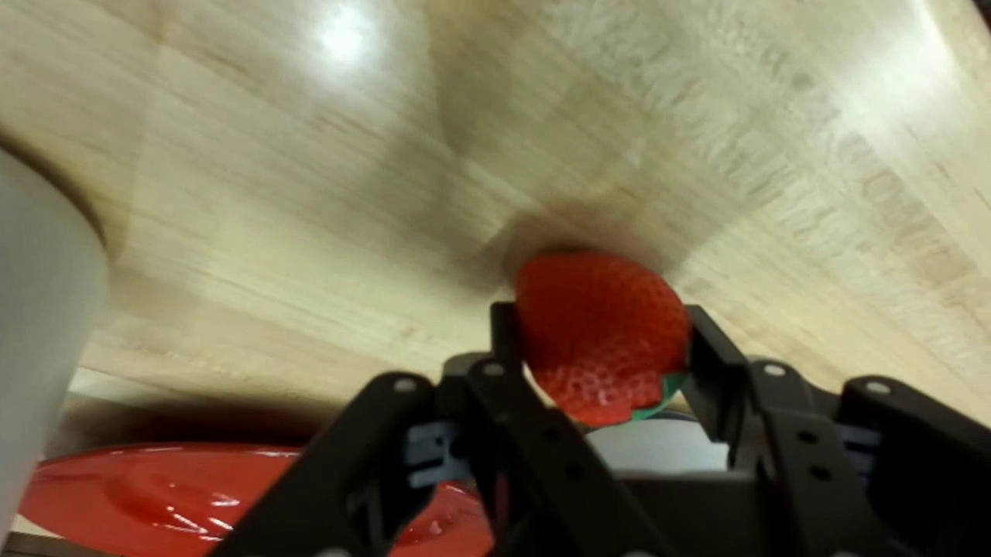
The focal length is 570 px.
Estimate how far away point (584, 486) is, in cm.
8.3
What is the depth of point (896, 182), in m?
0.136
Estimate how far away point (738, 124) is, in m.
0.123
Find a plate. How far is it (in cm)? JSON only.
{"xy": [147, 495], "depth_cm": 32.2}
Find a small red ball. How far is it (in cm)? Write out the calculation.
Position in the image: (597, 325)
Edges: (591, 250), (620, 422)
Span in the image = √((620 − 591)² + (422 − 250)²) = 174 px
Real span ≈ 4.6 cm
Depth = focal length × real span ÷ span in the image = 570 × 4.6 ÷ 174 = 15.1 cm
